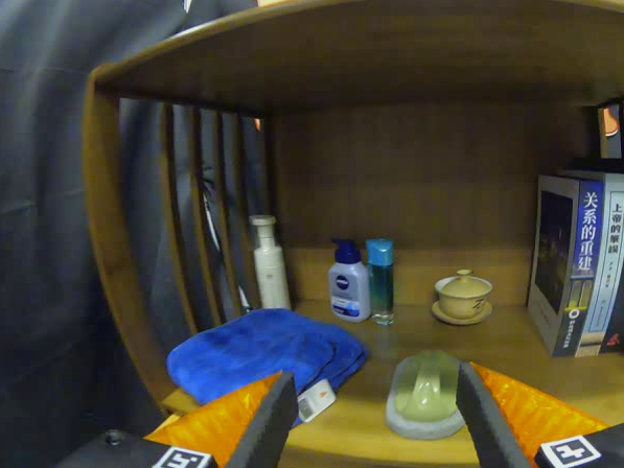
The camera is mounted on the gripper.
**Question:** What's the camera depth reading for the pale green soap dish, in cm? Tell me briefly. Not visible? Then just say "None".
**Answer:** About 25.7 centimetres from the camera.

**Question:** What's the distance to the surface at column 362, row 412 from the camera position, in cm? Tell me briefly.
**Answer:** The depth is 29.6 centimetres.

**Question:** Along the viewing direction, how far away is the surface at column 524, row 42, in cm? Tell me briefly.
**Answer:** 19.6 centimetres, roughly.

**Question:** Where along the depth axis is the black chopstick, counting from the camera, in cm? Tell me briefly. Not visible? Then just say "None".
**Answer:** None

